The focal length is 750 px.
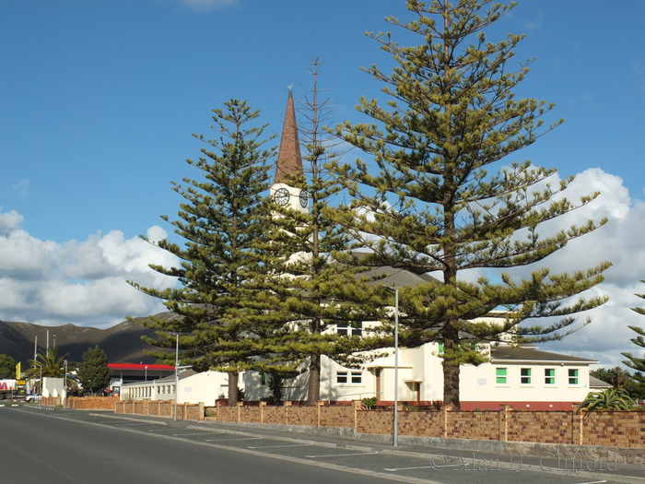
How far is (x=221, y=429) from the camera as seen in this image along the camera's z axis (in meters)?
32.2

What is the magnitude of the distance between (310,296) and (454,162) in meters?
10.9

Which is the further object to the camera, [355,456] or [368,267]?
[368,267]

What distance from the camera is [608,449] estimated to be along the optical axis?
54.9 ft

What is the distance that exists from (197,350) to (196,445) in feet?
65.4

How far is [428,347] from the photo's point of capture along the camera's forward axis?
42.7m

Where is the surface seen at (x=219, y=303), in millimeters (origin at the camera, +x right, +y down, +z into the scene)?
(-5778, 3472, 42375)

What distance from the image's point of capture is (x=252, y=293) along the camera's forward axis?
3866 centimetres

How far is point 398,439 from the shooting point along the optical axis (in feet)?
77.6

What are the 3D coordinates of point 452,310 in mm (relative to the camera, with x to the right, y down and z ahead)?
(4383, 2292, 25328)

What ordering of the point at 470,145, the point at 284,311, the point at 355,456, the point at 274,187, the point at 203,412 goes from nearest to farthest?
the point at 355,456 → the point at 470,145 → the point at 284,311 → the point at 203,412 → the point at 274,187

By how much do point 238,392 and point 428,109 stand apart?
2555cm

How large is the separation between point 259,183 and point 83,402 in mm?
41512

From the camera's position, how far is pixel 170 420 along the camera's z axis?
4169 centimetres

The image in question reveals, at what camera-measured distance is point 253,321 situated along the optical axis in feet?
122

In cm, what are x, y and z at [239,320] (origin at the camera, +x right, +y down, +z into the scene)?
(-412, 387, 3725)

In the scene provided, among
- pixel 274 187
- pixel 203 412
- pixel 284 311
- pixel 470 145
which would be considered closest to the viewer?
pixel 470 145

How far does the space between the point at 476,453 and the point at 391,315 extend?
27.4ft

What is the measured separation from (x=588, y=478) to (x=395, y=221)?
47.2 ft

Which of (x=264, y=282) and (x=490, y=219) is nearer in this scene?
(x=490, y=219)

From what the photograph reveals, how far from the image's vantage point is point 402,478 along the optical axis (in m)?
14.5

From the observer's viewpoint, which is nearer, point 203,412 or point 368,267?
point 368,267

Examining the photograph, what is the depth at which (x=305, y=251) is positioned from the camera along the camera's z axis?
37312 mm
